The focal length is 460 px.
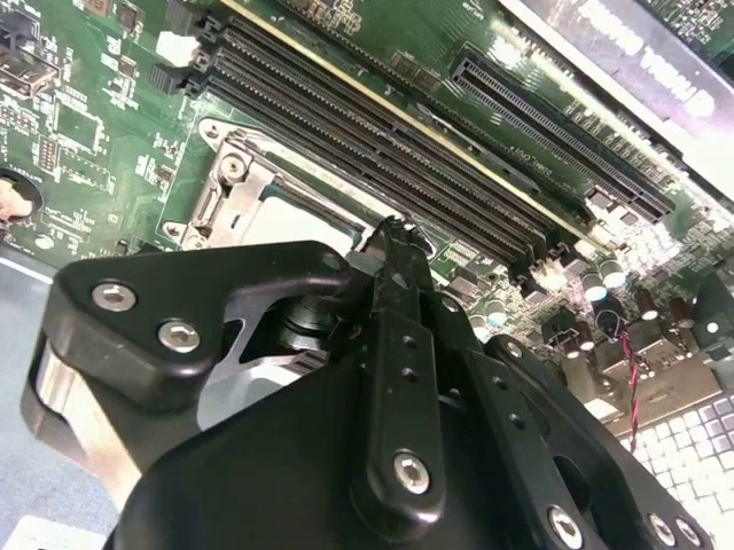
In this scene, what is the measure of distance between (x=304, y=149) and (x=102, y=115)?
75mm

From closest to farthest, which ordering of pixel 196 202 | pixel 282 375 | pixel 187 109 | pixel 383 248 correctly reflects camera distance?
pixel 383 248
pixel 187 109
pixel 196 202
pixel 282 375

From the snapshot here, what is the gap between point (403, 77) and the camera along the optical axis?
0.471 ft

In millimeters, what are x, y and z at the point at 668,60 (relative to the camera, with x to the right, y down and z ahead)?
(47, -33, 69)

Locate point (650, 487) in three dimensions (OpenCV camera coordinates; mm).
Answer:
(54, 41, 85)

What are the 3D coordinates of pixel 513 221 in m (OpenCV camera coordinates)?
(0.057, -0.020, 0.174)

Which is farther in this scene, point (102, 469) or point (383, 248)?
point (383, 248)

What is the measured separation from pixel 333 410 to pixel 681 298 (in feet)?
0.588

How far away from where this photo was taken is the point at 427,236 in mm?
185

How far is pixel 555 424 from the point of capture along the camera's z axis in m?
0.098

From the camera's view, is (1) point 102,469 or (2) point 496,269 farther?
(2) point 496,269

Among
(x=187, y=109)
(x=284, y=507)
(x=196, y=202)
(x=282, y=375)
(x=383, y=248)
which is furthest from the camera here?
(x=282, y=375)

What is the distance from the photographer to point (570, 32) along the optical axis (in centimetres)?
6.8

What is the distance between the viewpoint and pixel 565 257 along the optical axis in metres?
0.163

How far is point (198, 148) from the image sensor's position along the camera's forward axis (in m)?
0.170

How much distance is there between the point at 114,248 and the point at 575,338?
21.6cm

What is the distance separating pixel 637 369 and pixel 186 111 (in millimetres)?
213

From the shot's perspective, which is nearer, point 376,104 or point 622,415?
point 376,104

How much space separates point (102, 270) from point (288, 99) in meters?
0.097

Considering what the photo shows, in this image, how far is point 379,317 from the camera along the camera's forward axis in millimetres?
96

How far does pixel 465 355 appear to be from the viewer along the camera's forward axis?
98 mm

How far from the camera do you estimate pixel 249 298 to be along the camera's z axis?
0.088 m

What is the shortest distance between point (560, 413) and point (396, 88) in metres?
0.100
